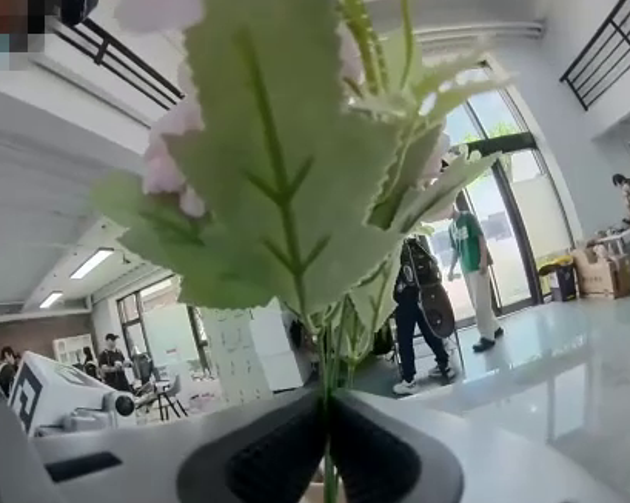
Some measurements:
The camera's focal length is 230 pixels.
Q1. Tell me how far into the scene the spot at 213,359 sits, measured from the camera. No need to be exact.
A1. 3.4 metres

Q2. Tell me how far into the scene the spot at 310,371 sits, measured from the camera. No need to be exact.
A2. 3.2 metres

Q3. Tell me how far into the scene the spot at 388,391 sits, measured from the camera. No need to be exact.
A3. 2.1 metres

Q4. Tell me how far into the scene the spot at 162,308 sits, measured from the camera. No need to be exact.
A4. 4.7 metres

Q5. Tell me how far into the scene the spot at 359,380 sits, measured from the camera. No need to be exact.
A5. 2.6 metres

